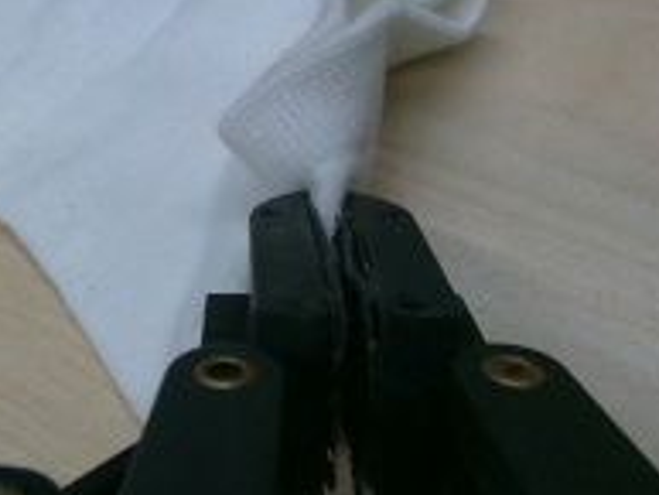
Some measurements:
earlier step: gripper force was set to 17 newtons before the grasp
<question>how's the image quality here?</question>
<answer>a bit dim and blurry</answer>
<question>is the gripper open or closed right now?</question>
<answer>it's closed, or very nearly, with the fingertips pinched together.</answer>
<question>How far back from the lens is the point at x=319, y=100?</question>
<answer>9.5 cm.</answer>
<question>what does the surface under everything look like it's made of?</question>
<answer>it looks like light-coloured wood, or something with a wood grain finish.</answer>
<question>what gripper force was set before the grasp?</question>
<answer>it was set to 17 newtons.</answer>
